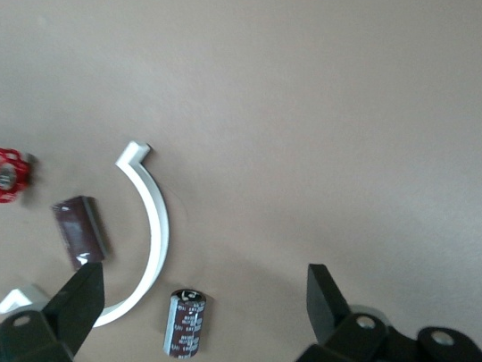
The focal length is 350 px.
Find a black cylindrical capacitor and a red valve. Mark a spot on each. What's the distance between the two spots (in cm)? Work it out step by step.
Black cylindrical capacitor: at (186, 322), depth: about 28.9 cm
Red valve: at (0, 174), depth: about 30.0 cm
Difference in the image plane: about 20.5 cm
Depth difference = 30.0 - 28.9 = 1.1 cm
Straight-line distance = sqrt(difference in the image plane^2 + depth difference^2) = sqrt(20.5^2 + 1.1^2) = 20.5 cm
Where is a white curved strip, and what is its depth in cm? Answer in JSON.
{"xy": [155, 231], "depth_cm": 29.1}
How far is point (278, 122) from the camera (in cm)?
30.3
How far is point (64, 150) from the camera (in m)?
0.330
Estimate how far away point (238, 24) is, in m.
0.311
